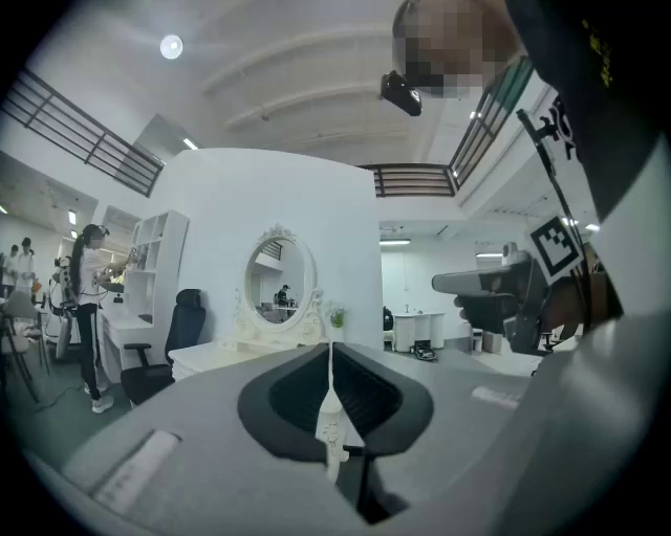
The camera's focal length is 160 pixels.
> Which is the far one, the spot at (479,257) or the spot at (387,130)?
The spot at (387,130).
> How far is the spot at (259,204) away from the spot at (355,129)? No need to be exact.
4.8 m.
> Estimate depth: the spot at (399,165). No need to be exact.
3.1 m.
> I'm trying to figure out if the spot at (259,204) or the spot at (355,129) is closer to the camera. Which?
The spot at (259,204).
